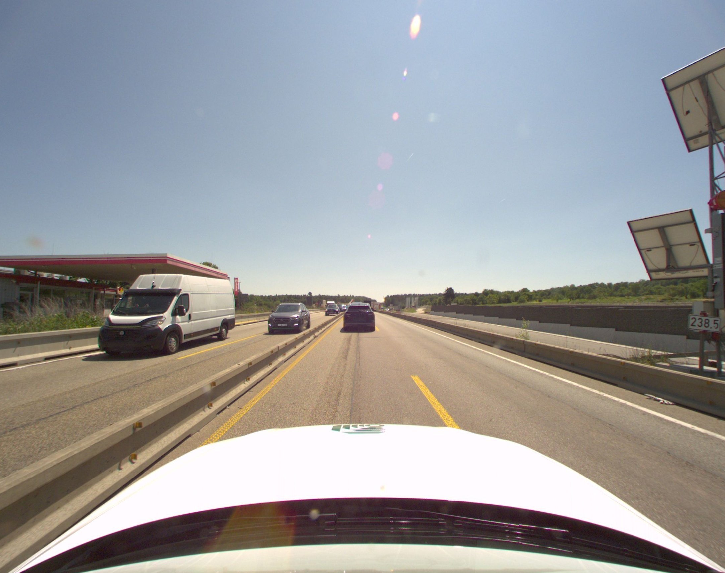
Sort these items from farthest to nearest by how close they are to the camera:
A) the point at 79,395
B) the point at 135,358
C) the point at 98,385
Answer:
the point at 135,358
the point at 98,385
the point at 79,395

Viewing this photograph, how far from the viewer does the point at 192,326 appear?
11298 millimetres

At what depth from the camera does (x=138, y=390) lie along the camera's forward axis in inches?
221

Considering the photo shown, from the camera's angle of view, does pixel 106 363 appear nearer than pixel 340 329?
Yes

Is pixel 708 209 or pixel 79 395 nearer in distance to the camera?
pixel 79 395

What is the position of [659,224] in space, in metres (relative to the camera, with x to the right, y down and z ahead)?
(6.50, -1.32, 7.33)

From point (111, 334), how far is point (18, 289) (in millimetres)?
28411

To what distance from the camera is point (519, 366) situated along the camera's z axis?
8.15m

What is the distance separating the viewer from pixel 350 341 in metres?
13.0

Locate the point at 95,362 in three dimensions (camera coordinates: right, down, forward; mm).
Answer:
(-7196, 2031, 8405)

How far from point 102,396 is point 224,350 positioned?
554 centimetres

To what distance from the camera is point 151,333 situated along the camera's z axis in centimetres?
970

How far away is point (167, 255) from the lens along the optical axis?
86.9ft

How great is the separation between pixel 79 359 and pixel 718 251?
1508 centimetres

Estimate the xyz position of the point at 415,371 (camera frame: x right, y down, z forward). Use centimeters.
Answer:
(117, 189, 723)

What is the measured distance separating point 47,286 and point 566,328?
72.2 meters

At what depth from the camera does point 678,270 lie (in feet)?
24.3

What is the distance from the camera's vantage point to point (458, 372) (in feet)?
23.7

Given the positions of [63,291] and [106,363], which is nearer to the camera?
[106,363]

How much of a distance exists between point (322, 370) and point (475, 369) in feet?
11.4

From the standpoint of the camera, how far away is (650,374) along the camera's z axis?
5.82 metres

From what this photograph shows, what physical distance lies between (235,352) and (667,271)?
37.9ft

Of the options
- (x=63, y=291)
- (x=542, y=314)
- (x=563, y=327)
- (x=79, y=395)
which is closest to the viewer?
(x=79, y=395)
